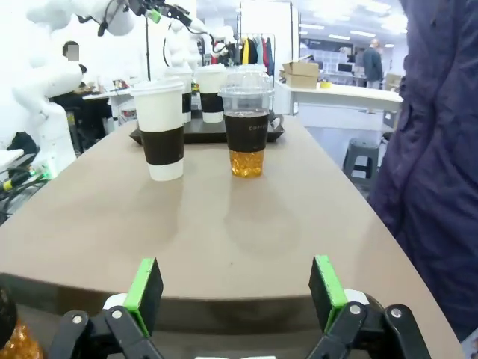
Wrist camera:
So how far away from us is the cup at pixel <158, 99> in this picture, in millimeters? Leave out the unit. 384
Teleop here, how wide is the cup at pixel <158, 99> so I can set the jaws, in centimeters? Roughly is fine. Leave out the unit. 7
